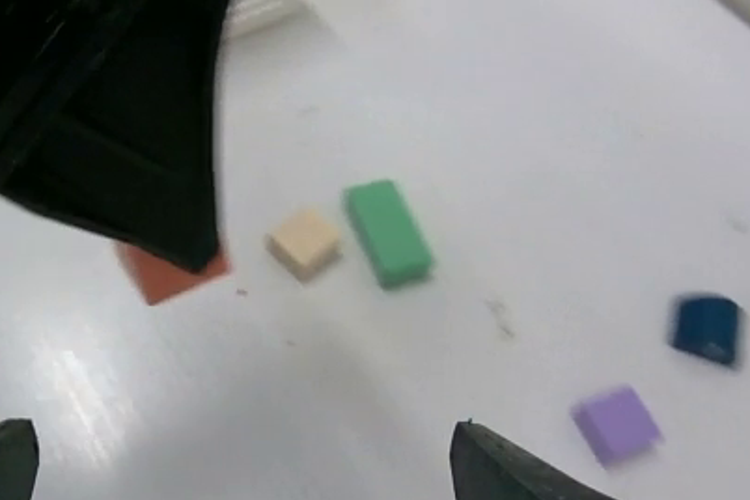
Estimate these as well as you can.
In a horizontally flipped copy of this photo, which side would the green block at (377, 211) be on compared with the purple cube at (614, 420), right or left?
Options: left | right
right
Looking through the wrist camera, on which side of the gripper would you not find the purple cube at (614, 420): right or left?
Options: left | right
left
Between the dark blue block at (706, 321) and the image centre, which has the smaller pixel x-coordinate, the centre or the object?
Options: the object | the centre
the centre
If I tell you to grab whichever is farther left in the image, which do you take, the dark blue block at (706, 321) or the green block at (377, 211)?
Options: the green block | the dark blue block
the green block
